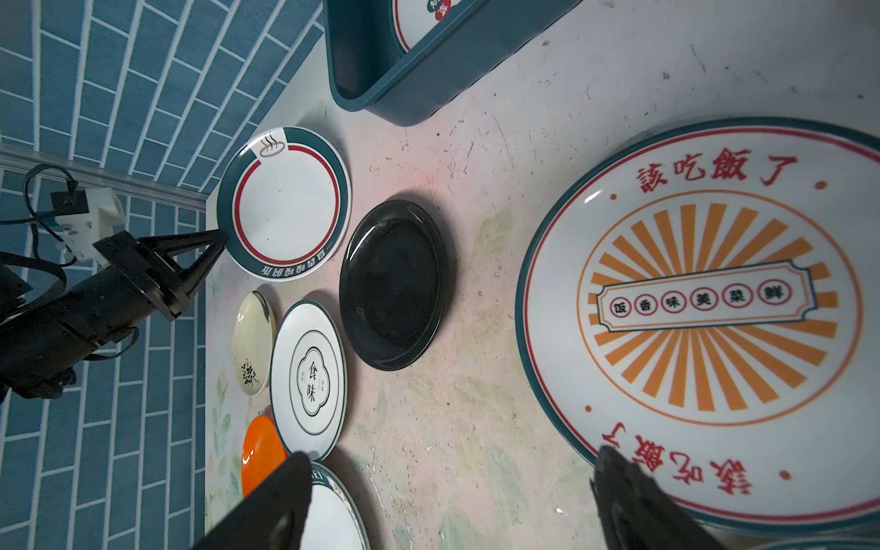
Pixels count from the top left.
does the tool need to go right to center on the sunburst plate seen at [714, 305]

Yes.

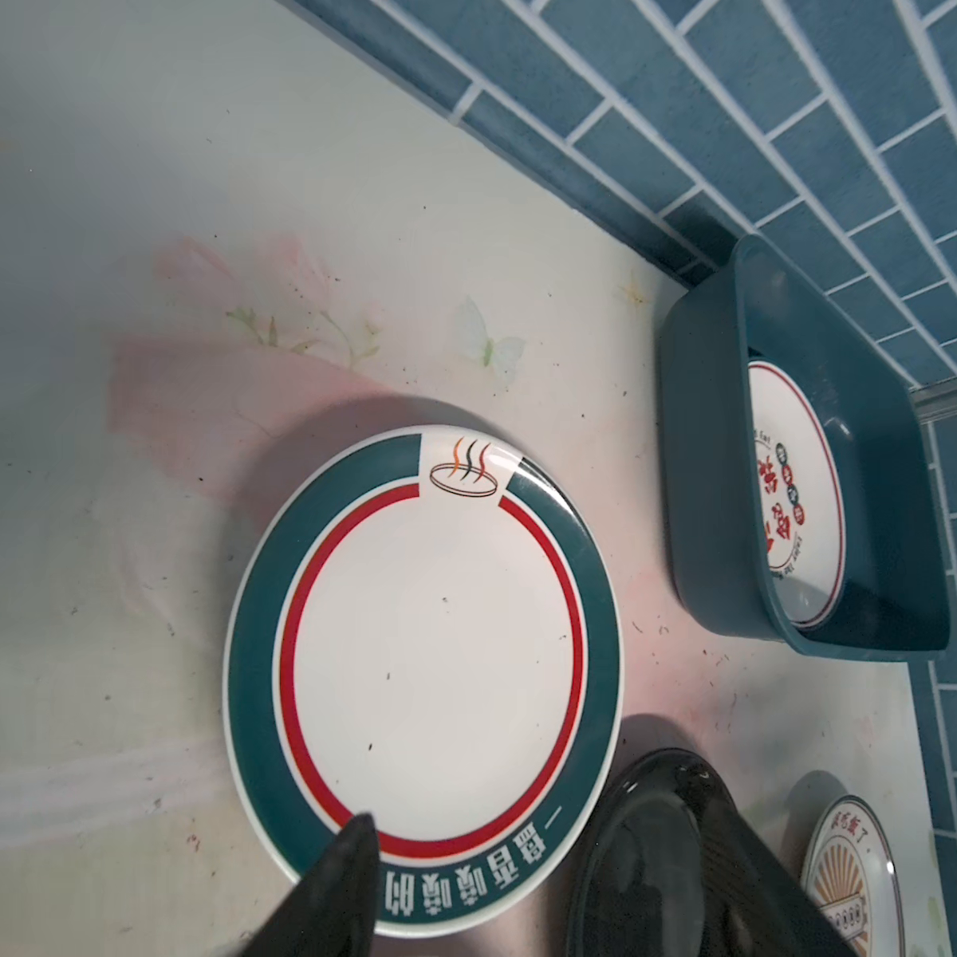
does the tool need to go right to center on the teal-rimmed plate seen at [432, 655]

No.

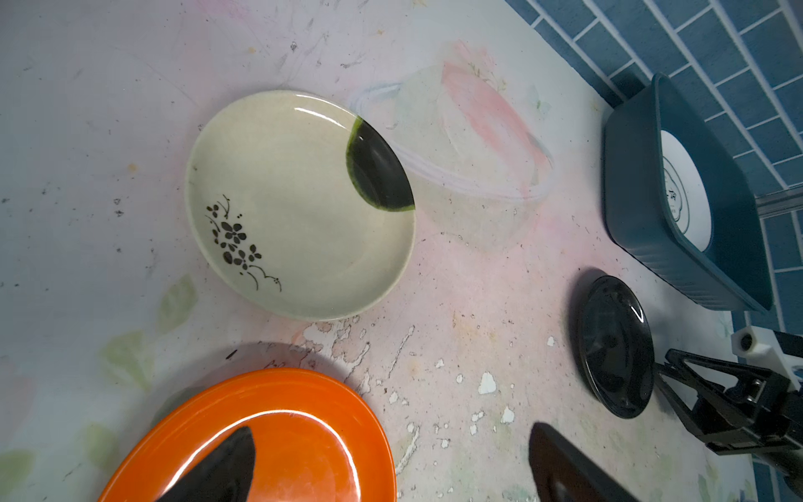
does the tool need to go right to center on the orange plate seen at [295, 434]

No.

